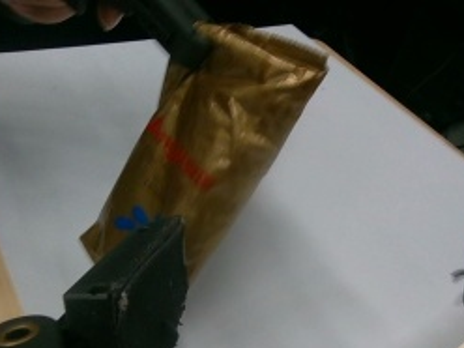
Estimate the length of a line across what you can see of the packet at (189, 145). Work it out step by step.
Physical size ~ 7.2 cm
Endpoints: (150, 122), (256, 186)
Size in the image = sqrt((256 - 150)**2 + (186 - 122)**2) = 124 px
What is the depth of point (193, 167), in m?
0.217
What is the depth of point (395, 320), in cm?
33.5
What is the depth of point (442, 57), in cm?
143.5
